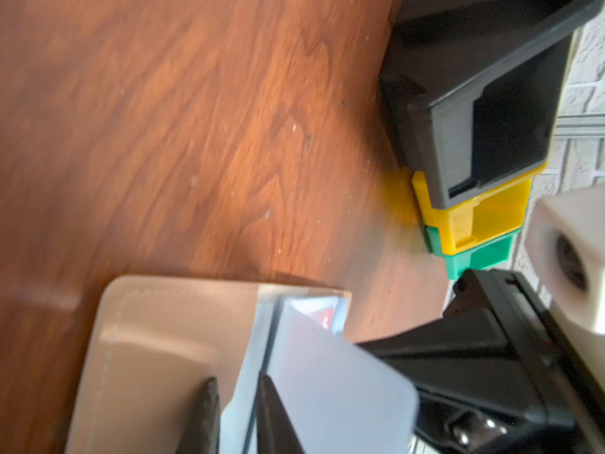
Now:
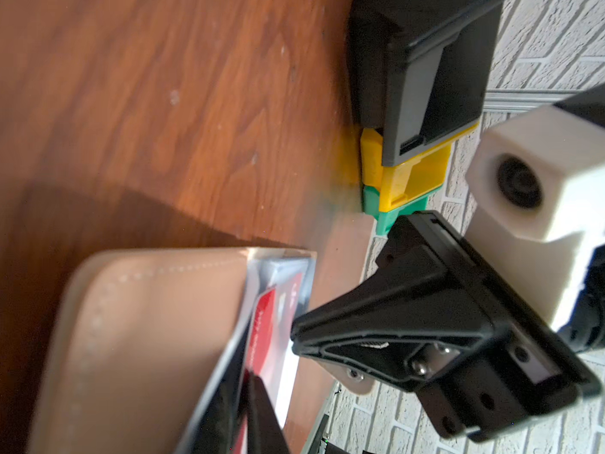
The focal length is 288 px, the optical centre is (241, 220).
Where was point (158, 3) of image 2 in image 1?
[182, 128]
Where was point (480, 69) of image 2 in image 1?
[546, 106]
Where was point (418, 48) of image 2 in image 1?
[439, 106]
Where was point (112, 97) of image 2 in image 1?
[150, 189]
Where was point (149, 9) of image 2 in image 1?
[176, 133]
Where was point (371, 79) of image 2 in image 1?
[407, 130]
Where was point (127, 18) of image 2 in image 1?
[161, 142]
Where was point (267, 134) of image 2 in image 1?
[281, 193]
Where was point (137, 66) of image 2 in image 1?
[167, 167]
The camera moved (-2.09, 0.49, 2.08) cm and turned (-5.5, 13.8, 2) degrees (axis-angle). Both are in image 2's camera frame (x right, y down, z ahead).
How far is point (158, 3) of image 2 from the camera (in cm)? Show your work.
In image 1: (182, 128)
Lens distortion: small, but non-square pixels can throw off triangulation
Estimated depth ≈ 5.0 cm
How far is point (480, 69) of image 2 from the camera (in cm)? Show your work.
In image 1: (546, 106)
Lens distortion: small, but non-square pixels can throw off triangulation
Estimated depth ≈ 20.9 cm
